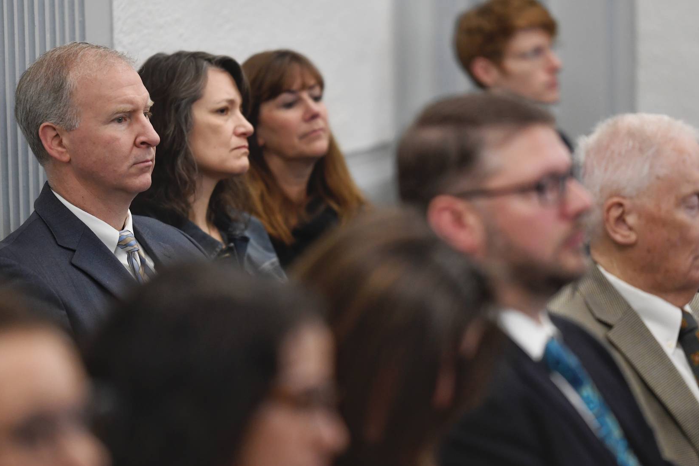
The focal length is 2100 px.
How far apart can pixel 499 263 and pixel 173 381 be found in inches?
55.3

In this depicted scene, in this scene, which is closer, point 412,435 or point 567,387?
point 412,435

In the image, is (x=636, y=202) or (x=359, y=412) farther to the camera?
(x=636, y=202)

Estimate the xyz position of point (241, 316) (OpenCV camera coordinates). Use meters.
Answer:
(-0.11, 0.08, 2.07)

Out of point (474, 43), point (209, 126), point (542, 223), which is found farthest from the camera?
point (474, 43)

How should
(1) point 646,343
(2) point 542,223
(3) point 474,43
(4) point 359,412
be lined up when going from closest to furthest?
(4) point 359,412 → (2) point 542,223 → (1) point 646,343 → (3) point 474,43

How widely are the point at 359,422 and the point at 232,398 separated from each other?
1.70 feet

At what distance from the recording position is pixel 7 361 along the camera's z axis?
1.89 metres

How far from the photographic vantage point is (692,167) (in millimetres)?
4795

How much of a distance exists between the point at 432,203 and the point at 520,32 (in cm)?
690

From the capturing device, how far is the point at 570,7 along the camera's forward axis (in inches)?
458

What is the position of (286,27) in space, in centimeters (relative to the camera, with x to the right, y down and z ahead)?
(-26, -87, 884)

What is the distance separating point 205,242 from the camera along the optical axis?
21.0 ft

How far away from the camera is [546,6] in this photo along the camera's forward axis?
11.5 metres

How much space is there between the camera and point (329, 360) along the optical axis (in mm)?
2298

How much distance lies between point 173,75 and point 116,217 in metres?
1.23

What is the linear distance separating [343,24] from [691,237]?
17.7 feet

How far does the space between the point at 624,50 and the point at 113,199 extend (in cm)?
620

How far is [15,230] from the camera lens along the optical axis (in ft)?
18.2

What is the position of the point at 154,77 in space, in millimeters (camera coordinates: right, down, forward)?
(-621, -495, 6687)

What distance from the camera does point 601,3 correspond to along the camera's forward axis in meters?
11.4

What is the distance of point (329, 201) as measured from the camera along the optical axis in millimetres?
8165

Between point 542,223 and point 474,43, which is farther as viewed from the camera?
point 474,43
